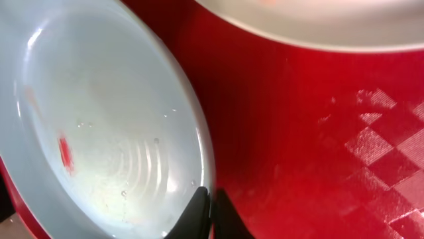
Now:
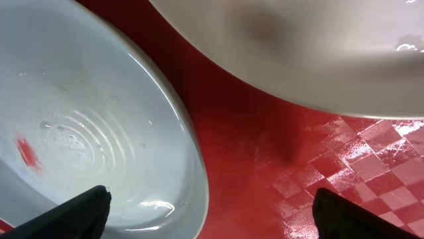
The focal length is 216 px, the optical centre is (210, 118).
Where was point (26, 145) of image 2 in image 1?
[65, 145]
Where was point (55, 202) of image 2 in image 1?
[80, 208]
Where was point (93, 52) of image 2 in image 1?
[122, 48]
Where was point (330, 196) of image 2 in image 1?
on the gripper
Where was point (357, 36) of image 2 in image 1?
out of view
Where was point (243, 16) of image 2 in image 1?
out of view
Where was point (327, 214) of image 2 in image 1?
on the gripper
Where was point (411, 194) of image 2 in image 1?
out of view
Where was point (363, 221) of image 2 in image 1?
on the gripper
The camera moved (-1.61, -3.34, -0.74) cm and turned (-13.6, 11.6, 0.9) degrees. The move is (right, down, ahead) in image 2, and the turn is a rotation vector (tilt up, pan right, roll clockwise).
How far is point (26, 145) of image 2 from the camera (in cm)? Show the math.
In image 1: (65, 145)
Lens distortion: small
Corrected for the turn = (65, 145) rotated by (13.6, -11.6, -0.9) degrees = (-9, 97)
Disparity in y = 97 - 145 = -48 px
Pixels from centre = 97 - 118 = -21 px
Depth = (focal length · move down - pixels from centre · move ahead) / disparity = (216 · (-3.34) - (-21) · (-0.74)) / (-48) = (-721.44 - 15.54) / (-48) = -736.98 / (-48) = 15.4 cm
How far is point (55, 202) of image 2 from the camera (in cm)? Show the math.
In image 1: (80, 208)
Lens distortion: small
Corrected for the turn = (80, 208) rotated by (13.6, -11.6, -0.9) degrees = (26, 164)
Disparity in y = 164 - 202 = -38 px
Pixels from centre = 164 - 118 = 46 px
Depth = (focal length · move down - pixels from centre · move ahead) / disparity = (216 · (-3.34) - 46 · (-0.74)) / (-38) = (-721.44 - (-34.04)) / (-38) = -687.4 / (-38) = 18.1 cm
